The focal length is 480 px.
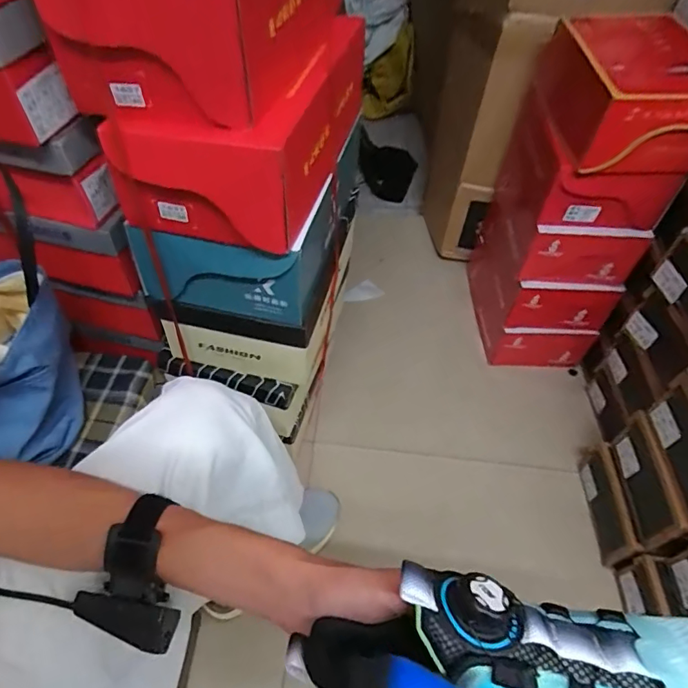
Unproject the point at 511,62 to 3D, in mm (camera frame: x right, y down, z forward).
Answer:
(309, -543, 1054)

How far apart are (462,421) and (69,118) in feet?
2.89

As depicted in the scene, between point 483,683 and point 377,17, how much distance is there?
1.81 metres

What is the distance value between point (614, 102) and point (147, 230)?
2.167 ft

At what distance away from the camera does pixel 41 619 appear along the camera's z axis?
1.088 feet

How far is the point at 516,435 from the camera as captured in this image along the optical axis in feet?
3.40

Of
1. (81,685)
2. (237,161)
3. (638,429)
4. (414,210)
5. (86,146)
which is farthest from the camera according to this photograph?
(414,210)

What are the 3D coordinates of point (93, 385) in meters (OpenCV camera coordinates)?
(-0.402, 0.067, 0.714)

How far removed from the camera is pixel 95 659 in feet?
1.12

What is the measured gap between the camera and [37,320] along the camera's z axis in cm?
53.4

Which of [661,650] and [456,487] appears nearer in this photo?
[661,650]

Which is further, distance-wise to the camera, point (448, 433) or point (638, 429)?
point (448, 433)

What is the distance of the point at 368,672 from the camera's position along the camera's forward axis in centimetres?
21.8

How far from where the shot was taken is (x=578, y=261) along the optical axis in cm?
97.2

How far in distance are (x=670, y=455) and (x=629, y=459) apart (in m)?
0.11

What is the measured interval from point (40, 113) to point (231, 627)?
31.70 inches

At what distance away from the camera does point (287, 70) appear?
465 millimetres

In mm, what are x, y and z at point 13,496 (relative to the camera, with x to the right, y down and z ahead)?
(-233, 108, 301)

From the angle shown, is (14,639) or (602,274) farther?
(602,274)

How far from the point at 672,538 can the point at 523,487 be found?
255 millimetres

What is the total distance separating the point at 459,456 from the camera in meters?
1.02

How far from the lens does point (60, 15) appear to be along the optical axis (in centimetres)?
42.1

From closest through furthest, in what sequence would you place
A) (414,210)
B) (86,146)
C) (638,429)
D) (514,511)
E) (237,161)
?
(237,161)
(86,146)
(638,429)
(514,511)
(414,210)
